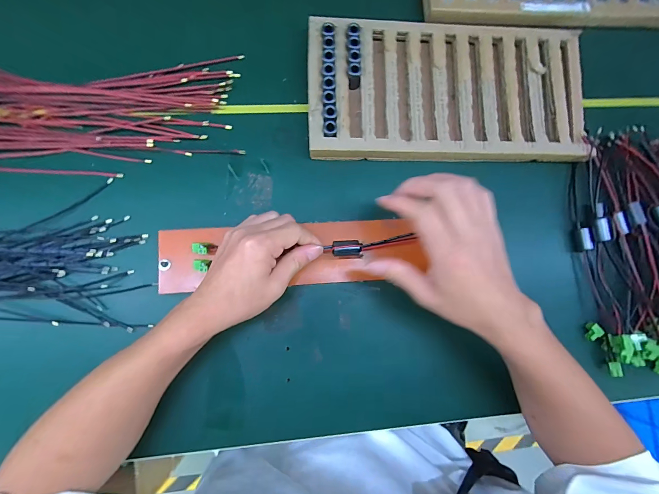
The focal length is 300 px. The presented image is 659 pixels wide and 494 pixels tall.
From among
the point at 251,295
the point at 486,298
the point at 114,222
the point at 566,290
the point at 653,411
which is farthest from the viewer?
the point at 653,411

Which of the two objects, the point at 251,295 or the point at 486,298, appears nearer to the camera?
the point at 486,298

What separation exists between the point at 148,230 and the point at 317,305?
8.48 inches

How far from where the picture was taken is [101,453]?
282mm

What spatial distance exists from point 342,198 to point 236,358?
22.5cm

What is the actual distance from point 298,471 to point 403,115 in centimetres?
43.5

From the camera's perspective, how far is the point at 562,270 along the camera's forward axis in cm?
39.7

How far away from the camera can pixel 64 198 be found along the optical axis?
0.354 meters

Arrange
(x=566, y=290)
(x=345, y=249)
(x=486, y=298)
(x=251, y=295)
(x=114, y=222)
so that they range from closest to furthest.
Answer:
(x=486, y=298) < (x=251, y=295) < (x=345, y=249) < (x=114, y=222) < (x=566, y=290)

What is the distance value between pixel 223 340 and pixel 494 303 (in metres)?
0.281

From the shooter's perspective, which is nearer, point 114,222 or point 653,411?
point 114,222

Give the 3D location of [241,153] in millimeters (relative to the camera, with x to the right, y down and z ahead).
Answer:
(-105, -112, 365)

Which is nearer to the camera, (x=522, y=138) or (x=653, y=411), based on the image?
(x=522, y=138)

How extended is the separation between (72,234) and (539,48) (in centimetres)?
62.7

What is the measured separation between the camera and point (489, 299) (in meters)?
0.256

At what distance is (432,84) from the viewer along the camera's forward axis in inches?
15.27

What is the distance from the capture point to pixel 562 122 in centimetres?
38.6

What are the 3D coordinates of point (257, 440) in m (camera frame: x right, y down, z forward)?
(-0.079, 0.214, 0.331)

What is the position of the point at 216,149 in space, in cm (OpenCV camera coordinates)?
(-13.8, -11.9, 37.3)

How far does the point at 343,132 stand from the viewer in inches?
14.15

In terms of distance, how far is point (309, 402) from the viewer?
343mm

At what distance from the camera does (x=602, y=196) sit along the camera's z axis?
15.19 inches

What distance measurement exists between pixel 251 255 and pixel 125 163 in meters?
0.218
